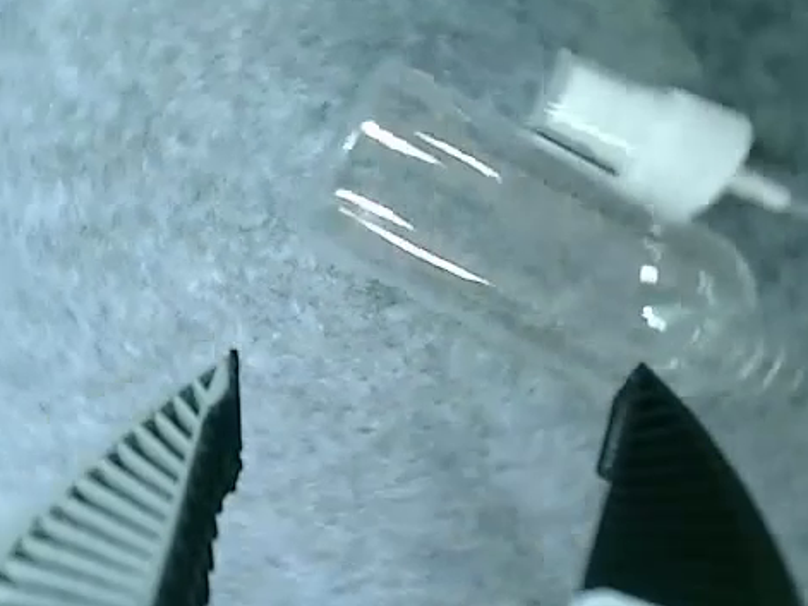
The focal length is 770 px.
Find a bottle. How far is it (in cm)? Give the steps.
Location: (448, 201)
Edges: (342, 146), (781, 380)
Span in the image = √((781 − 342)² + (380 − 146)²) = 497 px
Actual span ≈ 12.3 cm
Distance = focal length × actual span ÷ span in the image = 770 × 12.3 ÷ 497 = 19.1 cm
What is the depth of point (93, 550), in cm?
9.0
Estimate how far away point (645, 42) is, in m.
0.167
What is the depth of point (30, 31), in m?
0.172
